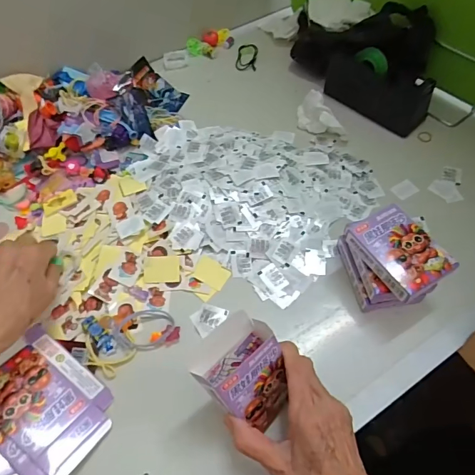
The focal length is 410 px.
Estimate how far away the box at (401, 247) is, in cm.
41.3
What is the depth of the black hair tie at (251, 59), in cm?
68.7
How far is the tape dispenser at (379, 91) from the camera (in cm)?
58.3
